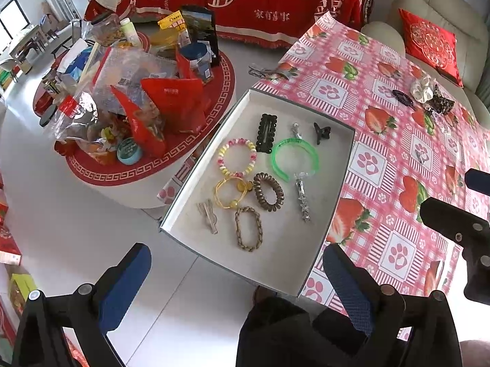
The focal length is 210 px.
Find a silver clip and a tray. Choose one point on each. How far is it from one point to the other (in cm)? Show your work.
Silver clip: pixel (205, 208), depth ≈ 31.0 cm
Tray: pixel (282, 263), depth ≈ 27.4 cm
Difference in the image plane ≈ 13.4 cm
Depth difference = 31.0 - 27.4 = 3.6 cm
Straight-line distance = √(difference in the image plane² + depth difference²) = √(13.4² + 3.6²) = 13.9 cm
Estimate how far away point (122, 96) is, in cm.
42.1
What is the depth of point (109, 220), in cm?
90.0
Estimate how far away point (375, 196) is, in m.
0.302
